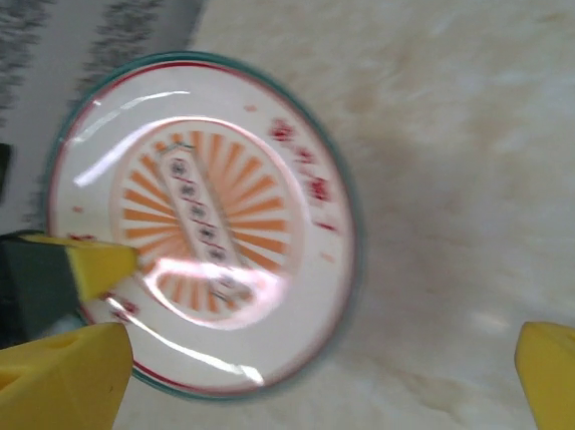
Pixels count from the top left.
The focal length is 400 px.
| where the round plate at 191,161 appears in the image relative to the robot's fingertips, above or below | above |
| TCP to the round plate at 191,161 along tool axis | 0.146 meters |
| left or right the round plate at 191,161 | left |
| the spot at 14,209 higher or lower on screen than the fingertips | higher |
